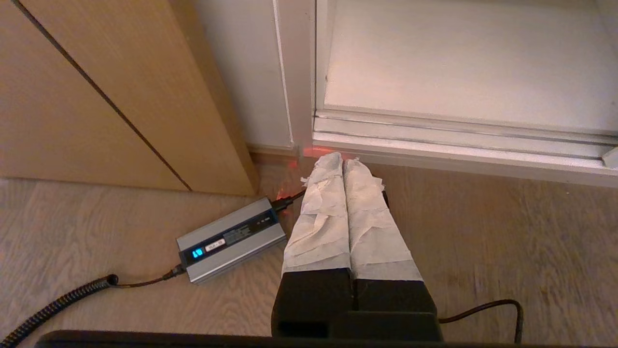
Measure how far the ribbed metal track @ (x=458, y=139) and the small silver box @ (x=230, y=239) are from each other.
0.593 metres

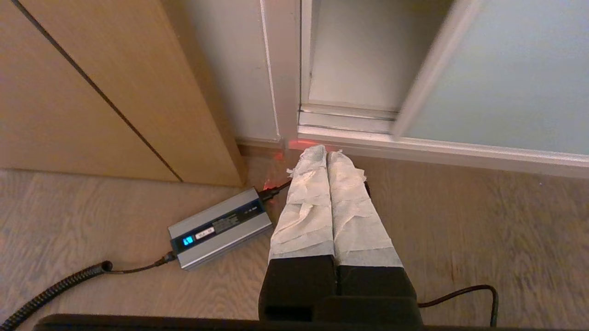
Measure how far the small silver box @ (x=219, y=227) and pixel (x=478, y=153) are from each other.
0.669 metres

